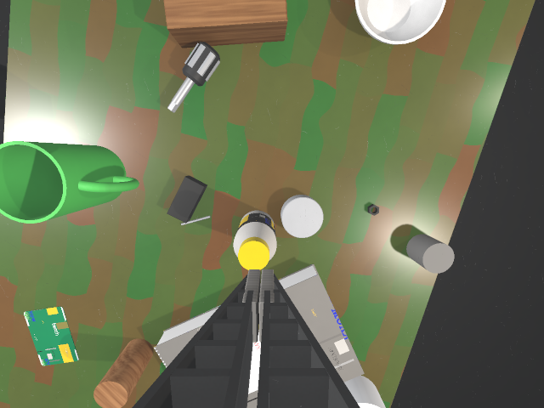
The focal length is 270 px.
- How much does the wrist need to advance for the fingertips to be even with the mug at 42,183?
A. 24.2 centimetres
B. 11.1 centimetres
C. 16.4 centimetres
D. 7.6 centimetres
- C. 16.4 centimetres
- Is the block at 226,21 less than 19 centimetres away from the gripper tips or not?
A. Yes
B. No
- B. No
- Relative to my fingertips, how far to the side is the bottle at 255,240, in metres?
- left: 0.010 metres
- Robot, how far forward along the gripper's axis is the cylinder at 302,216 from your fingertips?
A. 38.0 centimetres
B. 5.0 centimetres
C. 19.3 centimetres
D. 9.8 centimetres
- C. 19.3 centimetres
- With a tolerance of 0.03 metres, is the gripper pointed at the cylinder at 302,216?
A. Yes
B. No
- B. No
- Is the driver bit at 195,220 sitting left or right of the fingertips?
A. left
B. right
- A. left
